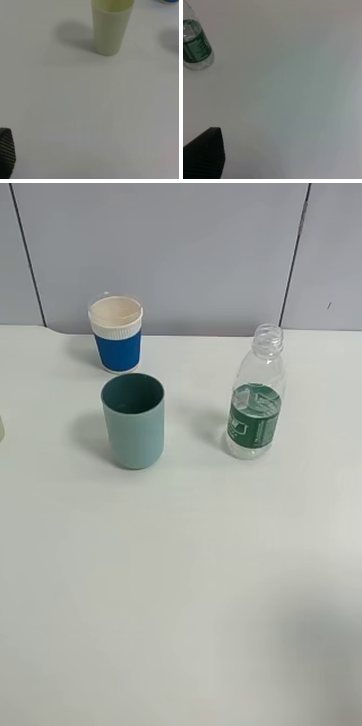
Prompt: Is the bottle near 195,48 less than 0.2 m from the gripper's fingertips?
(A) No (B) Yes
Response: A

